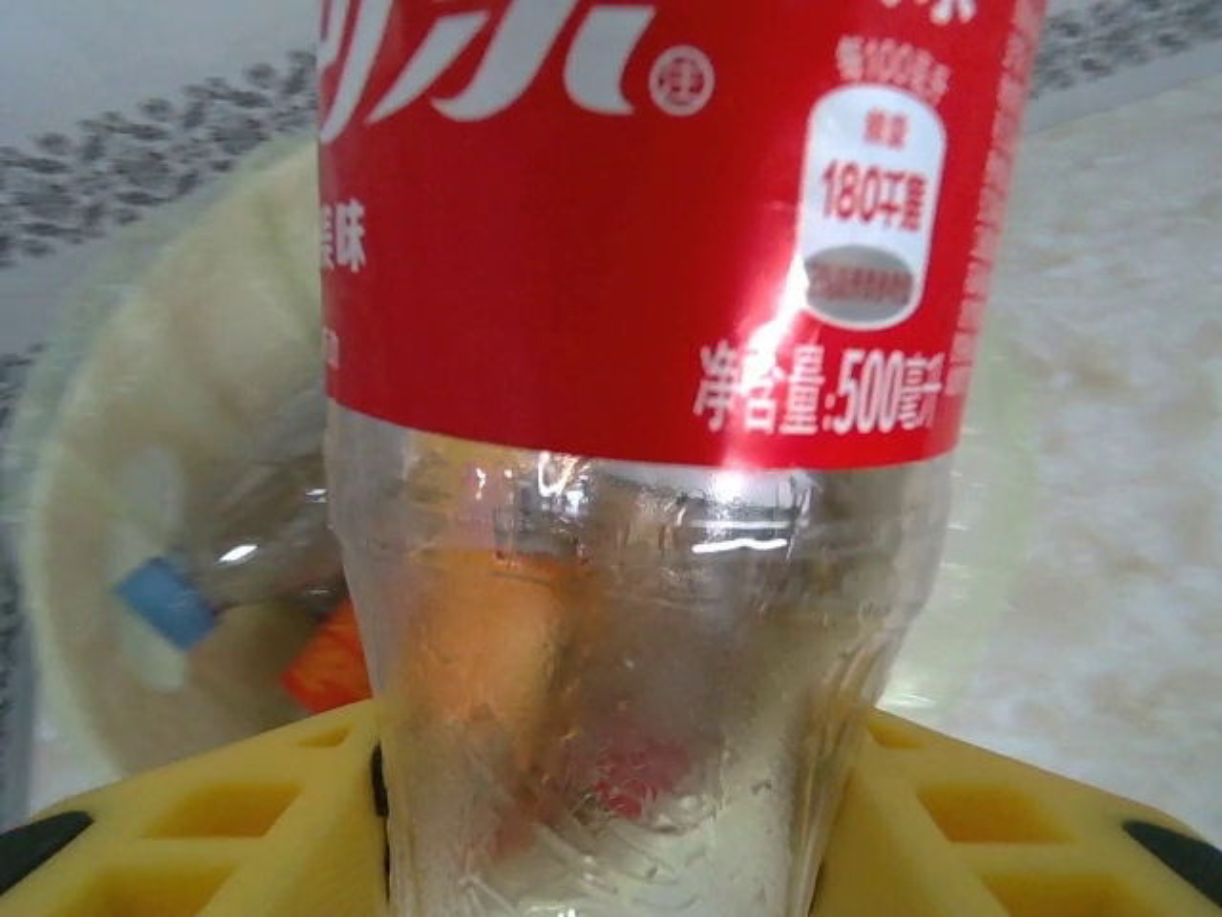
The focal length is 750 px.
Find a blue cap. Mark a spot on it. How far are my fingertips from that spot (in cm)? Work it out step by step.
Where the fingertips would meet: at (604, 739), depth ≈ 9.4 cm
Blue cap: at (163, 602), depth ≈ 24.1 cm
Forward = object depth - fingertip depth = 24.1 - 9.4 = 14.7 cm
Right of the fingertips ≈ -14.1 cm
Down from the fingertips ≈ 1.0 cm
Total distance = √(forward² + right² + down²) = √(14.7² + (-14.1)² + 1.0²) = 20.4 cm
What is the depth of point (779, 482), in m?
0.06
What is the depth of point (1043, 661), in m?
0.43
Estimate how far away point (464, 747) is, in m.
0.07
